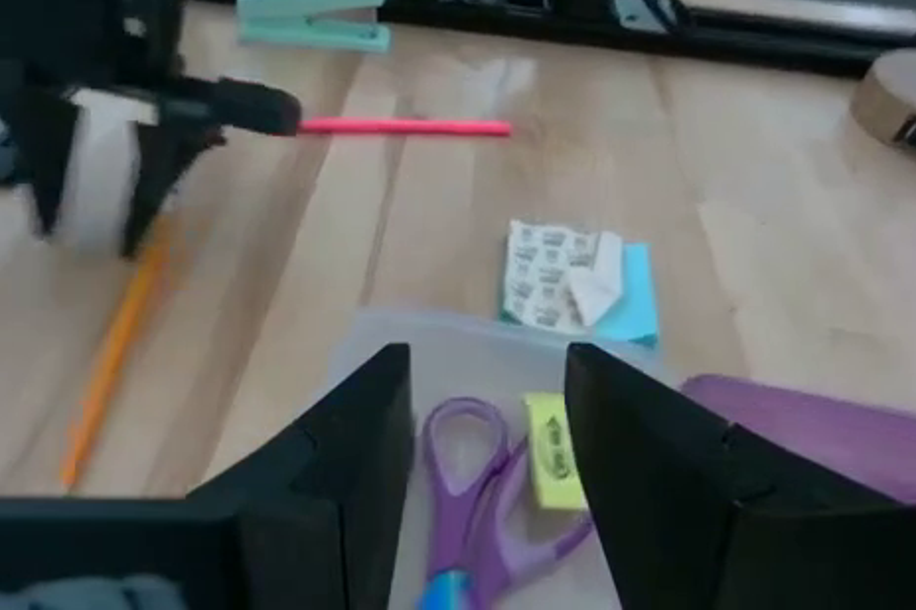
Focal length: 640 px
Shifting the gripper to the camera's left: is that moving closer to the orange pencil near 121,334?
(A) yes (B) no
A
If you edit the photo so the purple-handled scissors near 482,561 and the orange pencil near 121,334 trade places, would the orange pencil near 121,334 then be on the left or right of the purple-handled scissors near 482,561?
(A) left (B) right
B
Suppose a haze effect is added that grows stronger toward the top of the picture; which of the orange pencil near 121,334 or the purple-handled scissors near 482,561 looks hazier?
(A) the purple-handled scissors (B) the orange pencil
B
